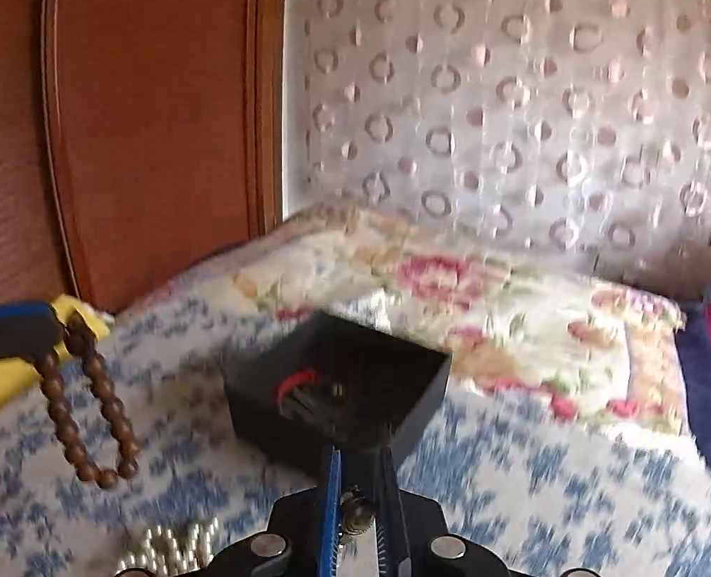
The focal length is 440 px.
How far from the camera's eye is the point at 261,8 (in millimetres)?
1189

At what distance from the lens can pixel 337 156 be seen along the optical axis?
2.299 metres

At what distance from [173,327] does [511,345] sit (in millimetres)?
741

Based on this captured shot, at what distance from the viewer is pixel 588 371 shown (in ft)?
2.826

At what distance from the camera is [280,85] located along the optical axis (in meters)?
2.199

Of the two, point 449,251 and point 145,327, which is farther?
point 449,251

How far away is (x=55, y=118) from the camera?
721 mm

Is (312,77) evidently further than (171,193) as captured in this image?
Yes

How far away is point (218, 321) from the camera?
0.477 metres

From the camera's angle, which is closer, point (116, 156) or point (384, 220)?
point (116, 156)

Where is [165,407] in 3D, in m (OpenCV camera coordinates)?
(-0.169, 0.101, 0.347)

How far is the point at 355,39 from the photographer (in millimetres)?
1974

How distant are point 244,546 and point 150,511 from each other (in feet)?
0.792

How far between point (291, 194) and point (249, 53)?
130.2cm

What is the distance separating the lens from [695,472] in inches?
10.83

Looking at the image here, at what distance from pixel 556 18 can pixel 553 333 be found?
1507 millimetres

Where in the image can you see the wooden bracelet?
(91, 400)

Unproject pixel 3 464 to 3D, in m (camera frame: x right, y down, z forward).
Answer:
(-0.310, 0.138, 0.264)
